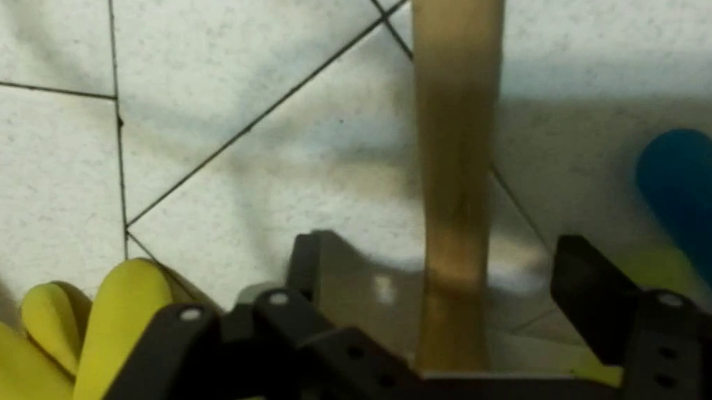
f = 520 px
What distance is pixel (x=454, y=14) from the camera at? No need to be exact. 13 cm
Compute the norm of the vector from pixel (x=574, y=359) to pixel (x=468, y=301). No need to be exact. 5 cm
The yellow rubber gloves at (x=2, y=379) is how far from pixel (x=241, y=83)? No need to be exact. 11 cm
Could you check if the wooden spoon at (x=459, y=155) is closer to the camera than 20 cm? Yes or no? yes
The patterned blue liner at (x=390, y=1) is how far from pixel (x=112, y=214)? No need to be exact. I'd need a view that shows the patterned blue liner, and this one doesn't.
